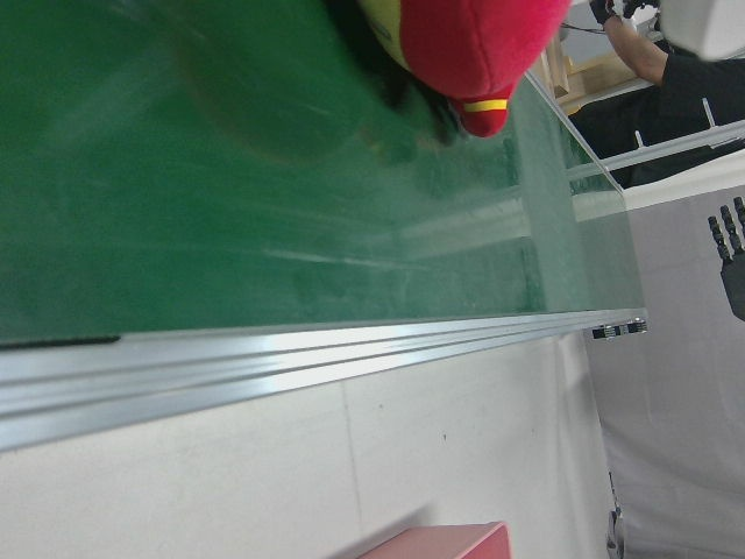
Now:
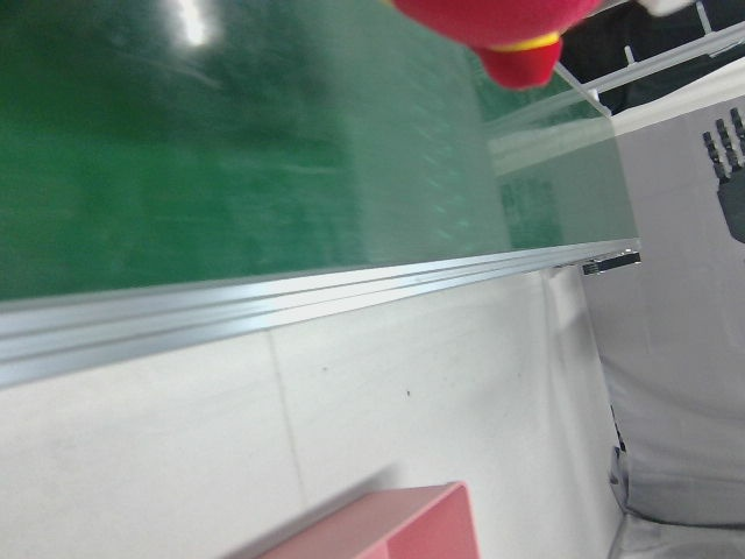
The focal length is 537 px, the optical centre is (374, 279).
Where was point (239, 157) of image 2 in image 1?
[424, 223]
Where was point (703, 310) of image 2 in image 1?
[701, 381]
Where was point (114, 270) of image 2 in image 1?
[374, 304]
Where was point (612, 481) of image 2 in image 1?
[610, 545]
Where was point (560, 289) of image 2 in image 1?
[568, 350]
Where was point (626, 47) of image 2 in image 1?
[636, 131]
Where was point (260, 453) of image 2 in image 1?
[330, 479]
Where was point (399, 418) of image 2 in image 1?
[437, 460]
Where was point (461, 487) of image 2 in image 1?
[502, 527]
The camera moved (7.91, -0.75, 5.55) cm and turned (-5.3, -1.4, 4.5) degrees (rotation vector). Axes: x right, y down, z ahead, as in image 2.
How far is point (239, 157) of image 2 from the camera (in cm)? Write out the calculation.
In image 1: (424, 223)
Lens distortion: small
Corrected for the turn = (424, 223) rotated by (5.3, 1.4, -4.5) degrees = (431, 168)
Shift in x = 431 − 239 = 192 px
Pixels from centre = 431 − 374 = 57 px
Depth = (focal length × move right − pixels from centre × move ahead) / shift = (537 × 7.91 − 57 × 5.55) / 192 = (4247.67 − 316.35) / 192 = 3931.32 / 192 = 20.5 cm
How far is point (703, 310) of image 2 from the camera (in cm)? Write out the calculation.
In image 1: (701, 381)
Lens distortion: small
Corrected for the turn = (701, 381) rotated by (5.3, 1.4, -4.5) degrees = (721, 305)
Shift in x = 721 − 703 = 18 px
Pixels from centre = 721 − 374 = 347 px
Depth = (focal length × move right − pixels from centre × move ahead) / shift = (537 × 7.91 − 347 × 5.55) / 18 = (4247.67 − 1925.85) / 18 = 2321.82 / 18 = 129.0 cm
